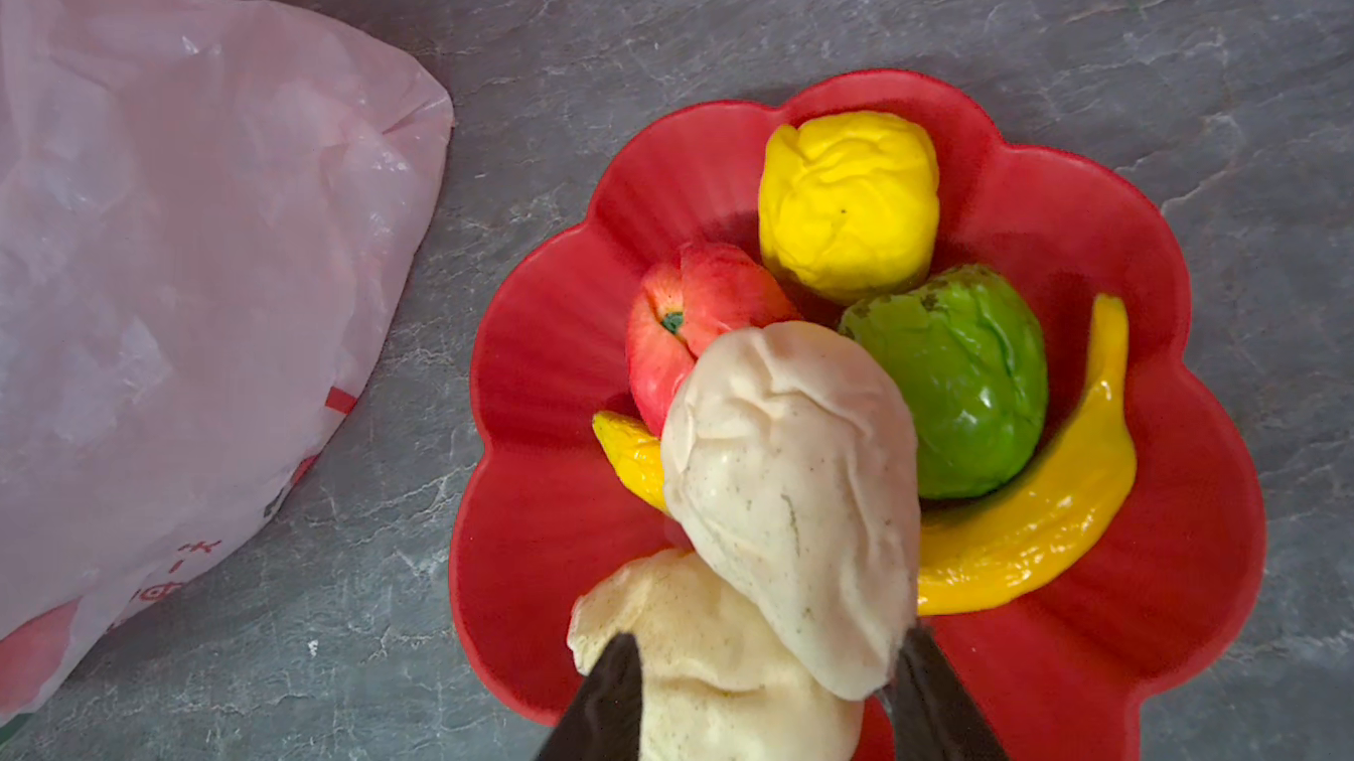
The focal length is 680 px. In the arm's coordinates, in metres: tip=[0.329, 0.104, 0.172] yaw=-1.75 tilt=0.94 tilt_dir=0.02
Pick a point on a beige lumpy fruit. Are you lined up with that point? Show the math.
Beige lumpy fruit: pixel (745, 731)
Spot straight below the gripper: (828, 662)
Offset right in the picture: about -0.024 m
Offset up in the picture: about -0.014 m
Picture right, in the arm's axes = (cos(yaw), sin(yaw)) = (cos(-1.75), sin(-1.75)) = (-0.178, -0.984)
Picture up, in the arm's axes = (-sin(yaw), cos(yaw)) = (0.984, -0.178)
Move = offset right * picture right + offset up * picture up = -0.024 * (-0.178, -0.984) + (-0.014) * (0.984, -0.178) = (-0.010, 0.026) m
Goal = tip + move = (0.329, 0.104) + (-0.010, 0.026) = (0.319, 0.130) m
Length of the move = sqrt((-0.010)^2 + 0.026^2) = 0.028 m
Lined up (within 0.02 m)? 0.028 >= 0.02, so no
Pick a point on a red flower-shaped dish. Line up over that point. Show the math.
Red flower-shaped dish: pixel (1061, 660)
Spot straight below the gripper: (828, 662)
Offset right in the picture: about 0.057 m
Offset up in the picture: about -0.001 m
Picture right, in the arm's axes = (cos(yaw), sin(yaw)) = (cos(-1.75), sin(-1.75)) = (-0.178, -0.984)
Picture up, in the arm's axes = (-sin(yaw), cos(yaw)) = (0.984, -0.178)
Move = offset right * picture right + offset up * picture up = 0.057 * (-0.178, -0.984) + (-0.001) * (0.984, -0.178) = (-0.011, -0.056) m
Goal = tip + move = (0.329, 0.104) + (-0.011, -0.056) = (0.318, 0.048) m
Length of the move = sqrt((-0.011)^2 + (-0.056)^2) = 0.057 m
Lined up to begin with (within 0.02 m)? 0.057 >= 0.02, so no
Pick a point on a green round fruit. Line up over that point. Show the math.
Green round fruit: pixel (953, 337)
Spot straight below the gripper: (828, 662)
Offset right in the picture: about 0.037 m
Offset up in the picture: about 0.079 m
Picture right, in the arm's axes = (cos(yaw), sin(yaw)) = (cos(-1.75), sin(-1.75)) = (-0.178, -0.984)
Picture up, in the arm's axes = (-sin(yaw), cos(yaw)) = (0.984, -0.178)
Move = offset right * picture right + offset up * picture up = 0.037 * (-0.178, -0.984) + 0.079 * (0.984, -0.178) = (0.071, -0.050) m
Goal = tip + move = (0.329, 0.104) + (0.071, -0.050) = (0.400, 0.054) m
Length of the move = sqrt(0.071^2 + (-0.050)^2) = 0.087 m
Lined up to begin with (within 0.02 m)? 0.087 >= 0.02, so no
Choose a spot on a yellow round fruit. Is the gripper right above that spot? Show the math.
Yellow round fruit: pixel (846, 202)
Spot straight below the gripper: (828, 662)
Offset right in the picture: about 0.009 m
Offset up in the picture: about 0.124 m
Picture right, in the arm's axes = (cos(yaw), sin(yaw)) = (cos(-1.75), sin(-1.75)) = (-0.178, -0.984)
Picture up, in the arm's axes = (-sin(yaw), cos(yaw)) = (0.984, -0.178)
Move = offset right * picture right + offset up * picture up = 0.009 * (-0.178, -0.984) + 0.124 * (0.984, -0.178) = (0.120, -0.031) m
Goal = tip + move = (0.329, 0.104) + (0.120, -0.031) = (0.449, 0.073) m
Length of the move = sqrt(0.120^2 + (-0.031)^2) = 0.124 m
Lined up (within 0.02 m)? 0.124 >= 0.02, so no
